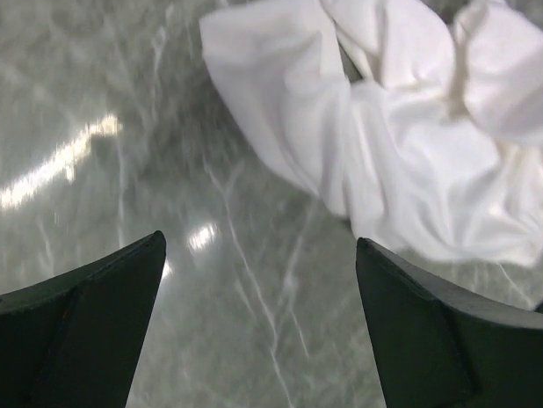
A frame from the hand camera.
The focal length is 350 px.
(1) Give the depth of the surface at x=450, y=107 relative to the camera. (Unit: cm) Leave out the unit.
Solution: 23.6
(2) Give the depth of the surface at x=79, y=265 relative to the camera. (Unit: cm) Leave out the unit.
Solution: 22.7
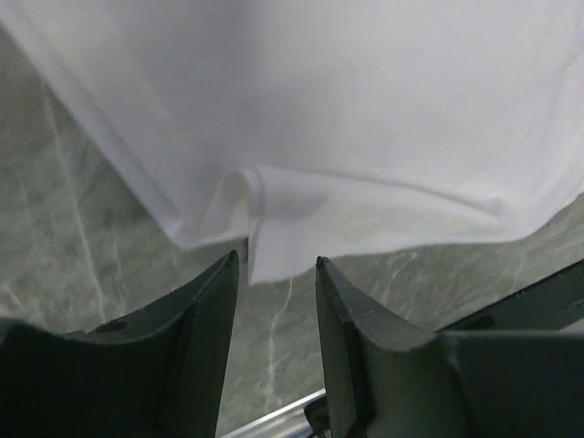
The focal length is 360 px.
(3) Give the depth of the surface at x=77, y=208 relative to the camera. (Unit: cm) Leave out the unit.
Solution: 14.9
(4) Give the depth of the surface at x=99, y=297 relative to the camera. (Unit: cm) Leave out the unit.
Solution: 18.0
